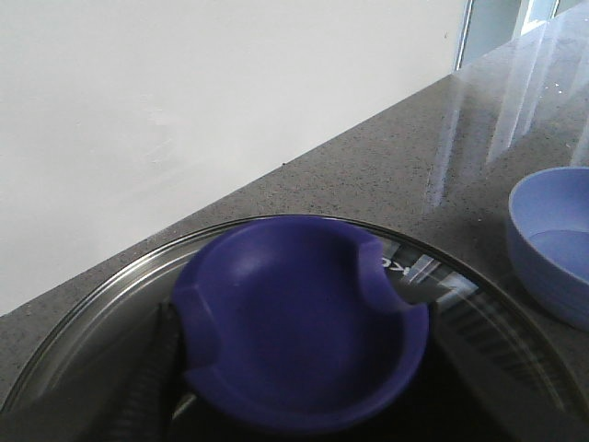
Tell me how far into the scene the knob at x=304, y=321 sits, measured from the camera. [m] 0.098 m
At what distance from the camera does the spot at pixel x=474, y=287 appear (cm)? 17.9 cm
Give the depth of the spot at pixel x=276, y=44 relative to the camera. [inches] 16.6 in
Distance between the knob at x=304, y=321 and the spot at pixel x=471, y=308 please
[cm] 10.2 cm
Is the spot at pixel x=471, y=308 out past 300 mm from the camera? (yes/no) no
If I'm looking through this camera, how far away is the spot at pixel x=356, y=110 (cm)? 55.7 cm
